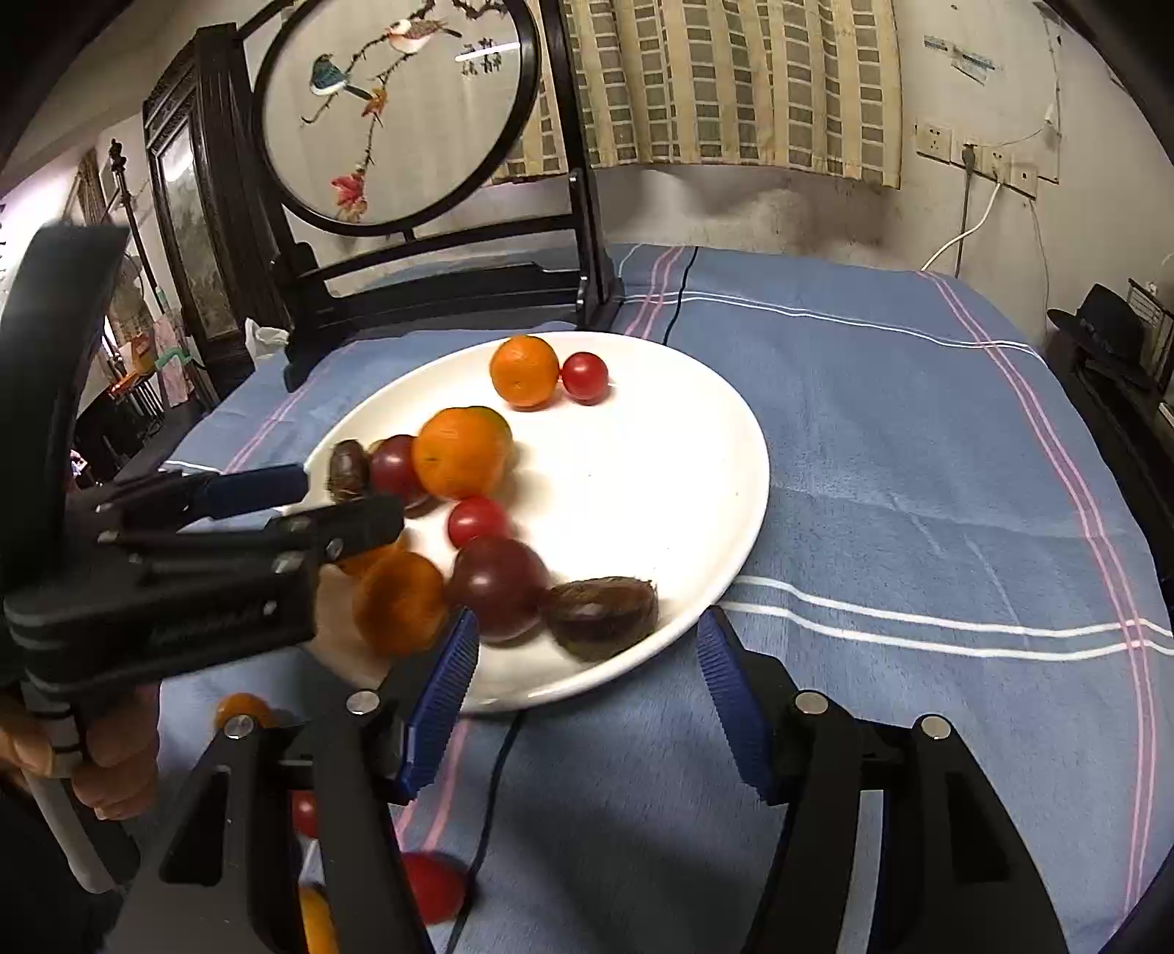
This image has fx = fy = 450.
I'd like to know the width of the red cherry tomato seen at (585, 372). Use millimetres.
about 28 mm
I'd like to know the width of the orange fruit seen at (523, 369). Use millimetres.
about 43 mm
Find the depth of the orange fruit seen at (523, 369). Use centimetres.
about 26.2 cm
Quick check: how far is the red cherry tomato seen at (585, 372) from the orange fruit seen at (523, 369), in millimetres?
about 37 mm
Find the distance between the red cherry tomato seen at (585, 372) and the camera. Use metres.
about 0.267 m
